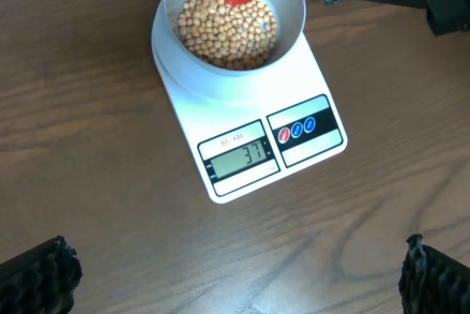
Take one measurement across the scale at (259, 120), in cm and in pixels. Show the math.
Real span ≈ 15.1 cm
Edges: (174, 109), (312, 54)
Span in the image = √((312 - 174)² + (109 - 54)²) = 149 px
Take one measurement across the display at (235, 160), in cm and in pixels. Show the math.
Real span ≈ 5.1 cm
Edges: (214, 169), (263, 149)
Span in the image = √((263 - 214)² + (169 - 149)²) = 53 px
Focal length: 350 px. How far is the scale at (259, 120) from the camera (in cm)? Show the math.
Depth = focal length · real span / span in the image = 350 · 15.1 / 149 = 35.5 cm
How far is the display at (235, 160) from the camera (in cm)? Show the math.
Depth = focal length · real span / span in the image = 350 · 5.1 / 53 = 33.7 cm
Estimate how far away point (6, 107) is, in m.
0.329
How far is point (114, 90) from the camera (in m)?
0.346
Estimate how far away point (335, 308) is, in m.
0.346
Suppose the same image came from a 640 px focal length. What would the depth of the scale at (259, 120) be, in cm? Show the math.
Depth = focal length · real span / span in the image = 640 · 15.1 / 149 = 64.9 cm
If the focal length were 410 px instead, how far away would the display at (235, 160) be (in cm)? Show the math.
Depth = focal length · real span / span in the image = 410 · 5.1 / 53 = 39.5 cm
